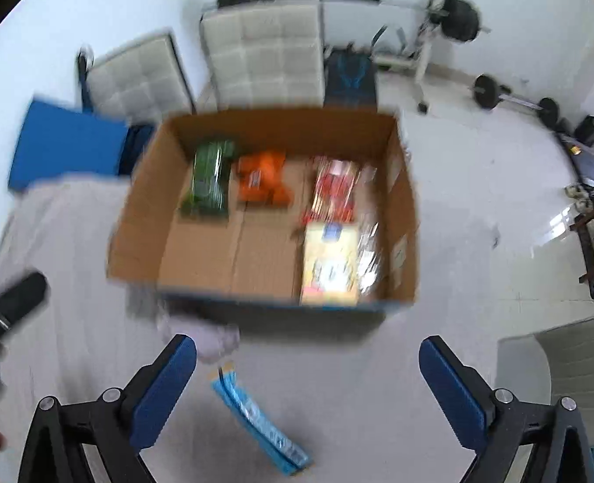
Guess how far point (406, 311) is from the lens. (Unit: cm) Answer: 30.1 cm
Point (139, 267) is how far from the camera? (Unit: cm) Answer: 30.4 cm
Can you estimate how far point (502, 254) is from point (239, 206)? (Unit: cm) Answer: 119.4 cm
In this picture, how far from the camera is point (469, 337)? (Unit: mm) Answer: 277 mm
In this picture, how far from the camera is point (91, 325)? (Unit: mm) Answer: 310 mm
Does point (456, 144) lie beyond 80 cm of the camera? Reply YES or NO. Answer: YES
